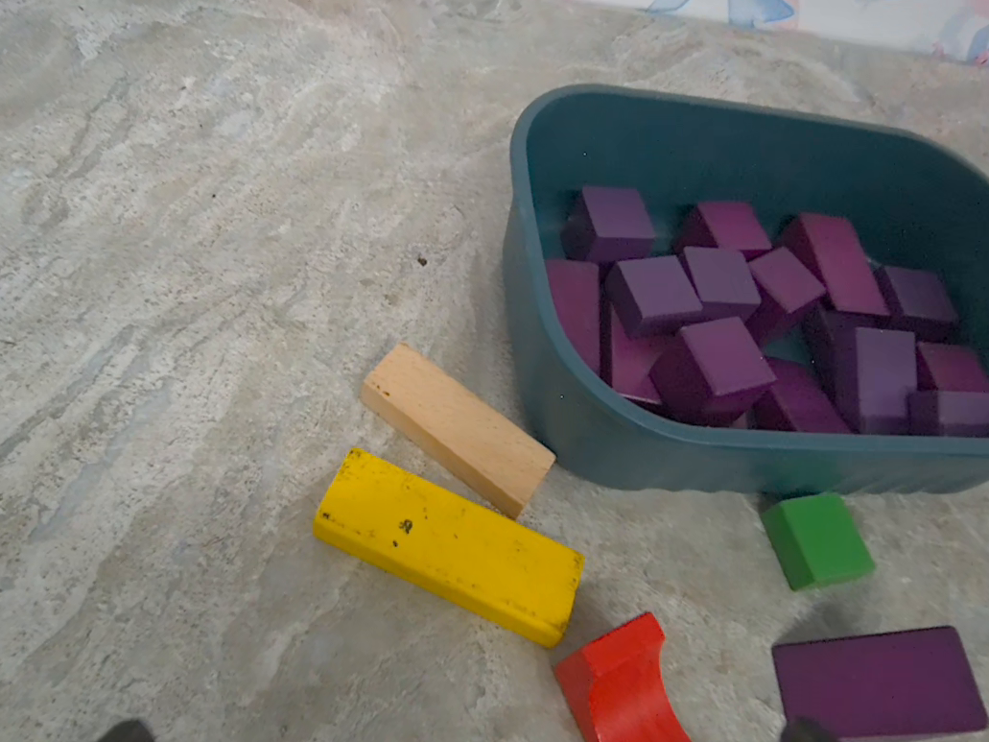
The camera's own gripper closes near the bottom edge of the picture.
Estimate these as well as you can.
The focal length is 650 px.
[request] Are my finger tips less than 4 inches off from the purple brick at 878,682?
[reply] No.
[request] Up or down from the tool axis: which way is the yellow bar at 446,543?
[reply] Down.
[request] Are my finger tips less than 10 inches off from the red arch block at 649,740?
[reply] Yes.
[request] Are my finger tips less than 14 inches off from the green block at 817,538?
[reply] Yes.
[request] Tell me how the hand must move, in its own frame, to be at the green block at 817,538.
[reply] Right 5.2 inches, down 2.9 inches, forward 5.1 inches.
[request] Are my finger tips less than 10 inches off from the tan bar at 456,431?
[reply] Yes.
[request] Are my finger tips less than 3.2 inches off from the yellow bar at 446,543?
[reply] No.
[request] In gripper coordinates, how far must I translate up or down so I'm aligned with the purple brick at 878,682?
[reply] Down 3.5 inches.
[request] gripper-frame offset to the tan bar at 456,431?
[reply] Left 0.2 inches, down 1.4 inches, forward 5.5 inches.
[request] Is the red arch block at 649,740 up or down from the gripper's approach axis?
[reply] Down.
